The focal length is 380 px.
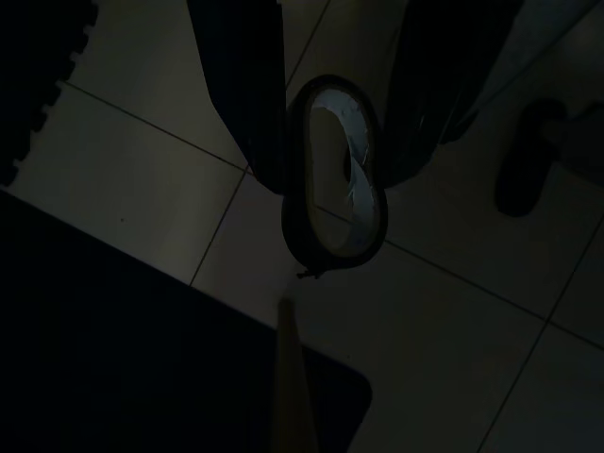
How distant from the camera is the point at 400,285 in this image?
26.43 inches

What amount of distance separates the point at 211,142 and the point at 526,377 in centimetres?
70.6

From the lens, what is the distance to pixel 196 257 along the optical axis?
27.37 inches

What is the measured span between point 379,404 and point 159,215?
0.536 metres

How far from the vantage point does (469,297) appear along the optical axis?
0.663 m

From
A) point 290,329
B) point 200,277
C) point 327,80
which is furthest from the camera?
point 200,277

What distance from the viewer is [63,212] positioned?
0.714 m

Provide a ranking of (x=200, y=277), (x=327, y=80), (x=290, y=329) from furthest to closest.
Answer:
(x=200, y=277), (x=290, y=329), (x=327, y=80)

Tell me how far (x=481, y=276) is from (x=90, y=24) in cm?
85.2

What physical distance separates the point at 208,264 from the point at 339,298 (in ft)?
0.818

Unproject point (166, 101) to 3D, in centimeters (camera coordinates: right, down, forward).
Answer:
(-24.9, -24.6, 68.6)

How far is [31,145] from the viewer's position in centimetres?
71.6

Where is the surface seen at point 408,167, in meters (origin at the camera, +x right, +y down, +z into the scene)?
(0.026, -0.017, 0.093)

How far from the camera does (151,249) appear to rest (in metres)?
0.702

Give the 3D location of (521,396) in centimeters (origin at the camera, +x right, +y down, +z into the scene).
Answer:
(39.3, 29.0, 66.6)

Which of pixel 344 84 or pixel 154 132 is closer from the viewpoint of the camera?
pixel 344 84

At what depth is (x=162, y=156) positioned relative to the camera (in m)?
0.691

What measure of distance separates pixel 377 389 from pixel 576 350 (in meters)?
0.354

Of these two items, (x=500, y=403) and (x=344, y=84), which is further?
(x=500, y=403)

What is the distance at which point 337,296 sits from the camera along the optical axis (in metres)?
0.681

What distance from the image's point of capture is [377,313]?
67.7 centimetres

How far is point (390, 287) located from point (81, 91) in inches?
26.77
